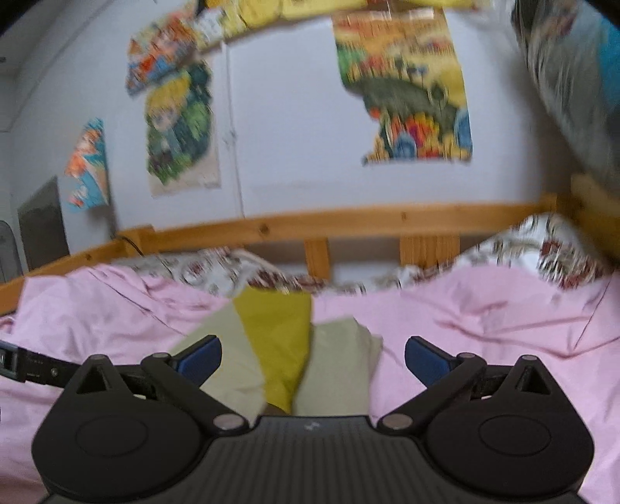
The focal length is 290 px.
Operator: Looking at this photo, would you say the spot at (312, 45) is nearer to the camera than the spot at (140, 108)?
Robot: yep
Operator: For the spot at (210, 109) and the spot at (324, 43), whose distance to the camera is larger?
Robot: the spot at (210, 109)
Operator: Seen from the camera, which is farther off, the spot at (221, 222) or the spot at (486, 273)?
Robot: the spot at (221, 222)
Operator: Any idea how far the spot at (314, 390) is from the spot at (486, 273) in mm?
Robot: 284mm
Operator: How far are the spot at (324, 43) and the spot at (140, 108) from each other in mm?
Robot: 566mm
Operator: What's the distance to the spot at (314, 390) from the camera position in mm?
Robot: 245mm
